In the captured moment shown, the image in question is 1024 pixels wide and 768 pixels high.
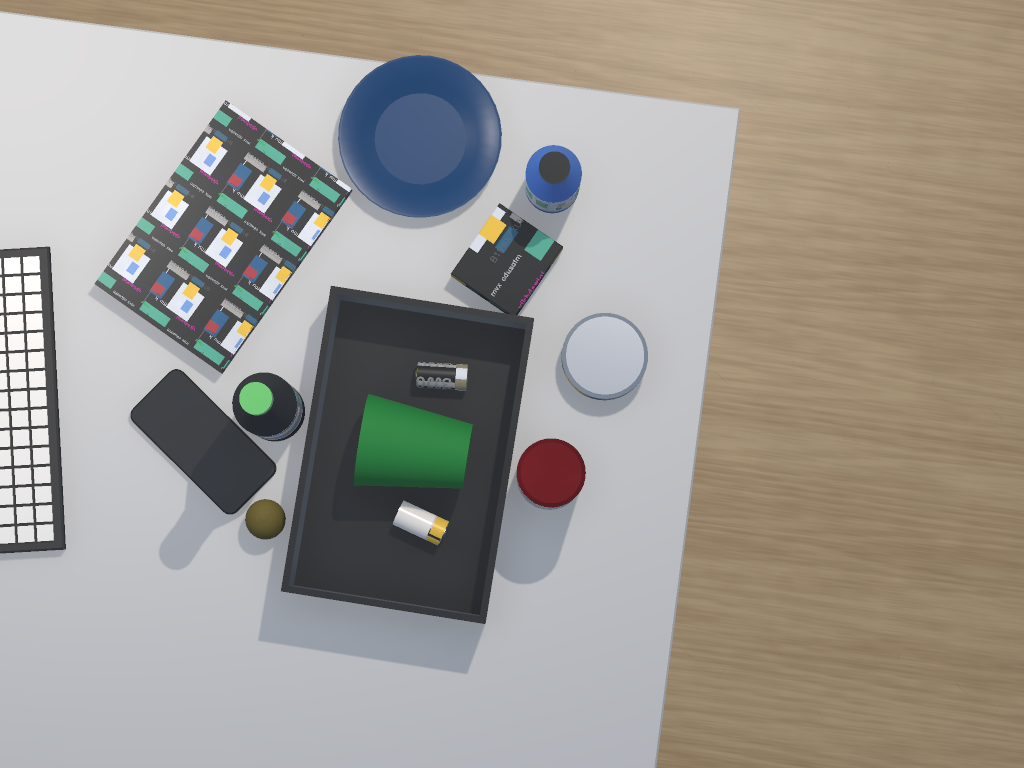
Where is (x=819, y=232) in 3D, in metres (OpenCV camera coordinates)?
(0.370, -0.182, 3.573)

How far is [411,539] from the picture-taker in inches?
115.80

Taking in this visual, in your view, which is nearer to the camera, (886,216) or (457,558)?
(457,558)

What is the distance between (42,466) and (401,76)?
525 millimetres

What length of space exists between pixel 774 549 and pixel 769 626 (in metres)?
0.092

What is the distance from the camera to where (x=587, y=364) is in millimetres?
2920

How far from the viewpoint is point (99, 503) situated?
9.664ft

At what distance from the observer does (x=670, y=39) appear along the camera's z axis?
3.587 m

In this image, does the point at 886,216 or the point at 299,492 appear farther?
the point at 886,216

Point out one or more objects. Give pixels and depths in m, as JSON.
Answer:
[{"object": "plate", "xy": [419, 136], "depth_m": 2.965}]

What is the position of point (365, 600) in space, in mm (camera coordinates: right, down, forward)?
(-141, 209, 2866)

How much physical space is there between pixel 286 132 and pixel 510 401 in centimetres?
35.0

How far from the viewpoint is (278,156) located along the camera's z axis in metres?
2.948

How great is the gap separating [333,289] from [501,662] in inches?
15.95

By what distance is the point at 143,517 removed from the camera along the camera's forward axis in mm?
2945

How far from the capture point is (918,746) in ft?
11.600

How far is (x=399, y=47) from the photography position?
11.765 feet
